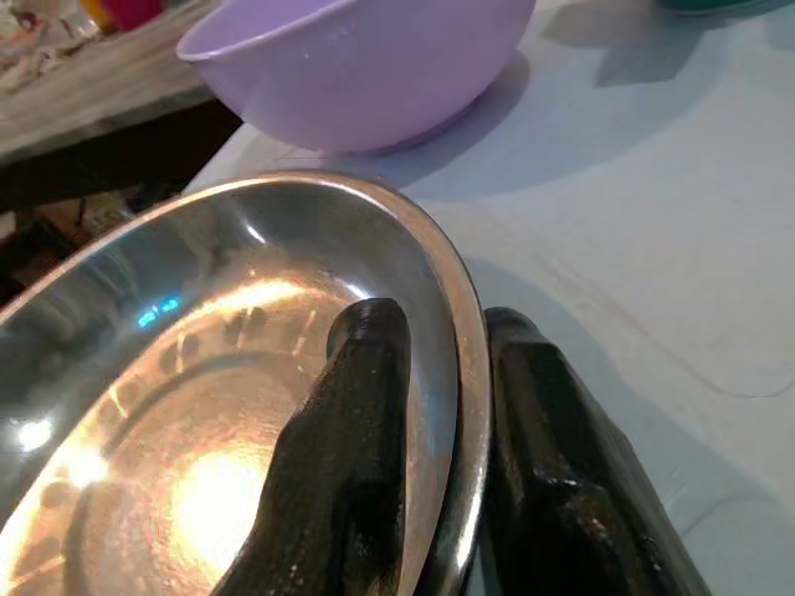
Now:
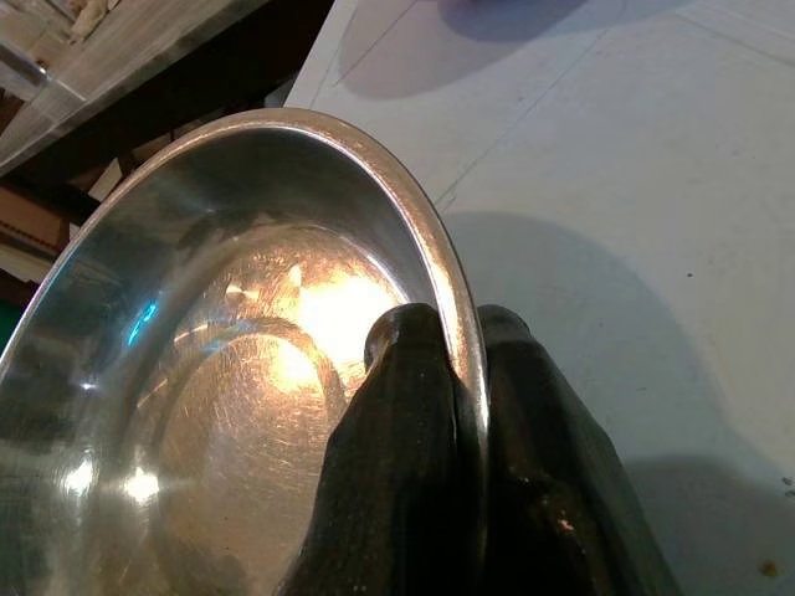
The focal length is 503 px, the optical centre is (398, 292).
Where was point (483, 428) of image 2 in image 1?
on the gripper
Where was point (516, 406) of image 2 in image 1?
on the gripper
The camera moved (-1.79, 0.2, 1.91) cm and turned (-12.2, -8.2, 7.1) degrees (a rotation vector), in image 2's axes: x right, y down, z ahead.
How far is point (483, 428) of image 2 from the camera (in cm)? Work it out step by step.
Match in image 1: it moves with the camera, so can't triangulate
Depth ≈ 6.7 cm
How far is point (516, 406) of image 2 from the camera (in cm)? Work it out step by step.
Match in image 1: it moves with the camera, so can't triangulate
Depth ≈ 6.3 cm
